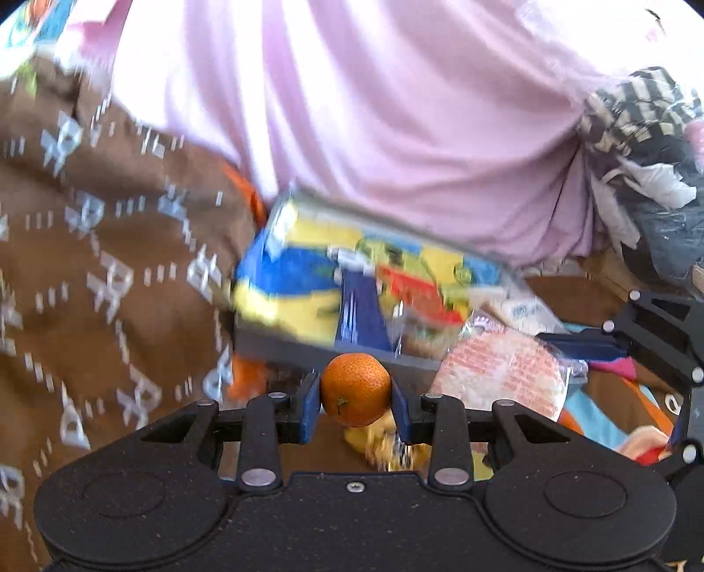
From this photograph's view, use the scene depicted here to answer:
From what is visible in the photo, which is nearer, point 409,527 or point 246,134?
point 409,527

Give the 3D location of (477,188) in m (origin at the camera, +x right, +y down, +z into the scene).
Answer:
(0.185, -0.174, 0.458)

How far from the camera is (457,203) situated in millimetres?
458

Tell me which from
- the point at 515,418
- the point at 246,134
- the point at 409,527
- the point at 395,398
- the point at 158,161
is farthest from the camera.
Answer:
the point at 246,134

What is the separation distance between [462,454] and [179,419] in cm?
7.9

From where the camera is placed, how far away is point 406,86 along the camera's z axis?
37.3 cm

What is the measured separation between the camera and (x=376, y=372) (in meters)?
0.15

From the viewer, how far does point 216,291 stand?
0.692 ft

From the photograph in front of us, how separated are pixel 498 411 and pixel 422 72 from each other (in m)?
0.46

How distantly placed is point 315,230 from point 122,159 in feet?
0.89

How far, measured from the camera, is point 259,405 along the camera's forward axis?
0.326 ft

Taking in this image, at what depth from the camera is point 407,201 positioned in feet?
1.42

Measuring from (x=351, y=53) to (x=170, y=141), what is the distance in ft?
0.85

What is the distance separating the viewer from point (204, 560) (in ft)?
0.11

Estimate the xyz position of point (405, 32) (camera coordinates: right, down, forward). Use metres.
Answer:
(0.068, -0.376, 0.339)

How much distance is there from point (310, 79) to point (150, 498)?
0.42 m

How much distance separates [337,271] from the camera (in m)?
0.35

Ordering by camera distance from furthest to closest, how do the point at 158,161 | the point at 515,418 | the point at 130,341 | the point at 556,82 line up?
1. the point at 556,82
2. the point at 158,161
3. the point at 130,341
4. the point at 515,418

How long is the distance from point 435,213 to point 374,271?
0.532ft

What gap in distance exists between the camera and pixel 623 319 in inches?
5.37

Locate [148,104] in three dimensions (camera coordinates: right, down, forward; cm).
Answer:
(-24.9, -23.6, 28.0)

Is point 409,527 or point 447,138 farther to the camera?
point 447,138

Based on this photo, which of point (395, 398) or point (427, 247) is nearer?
point (395, 398)
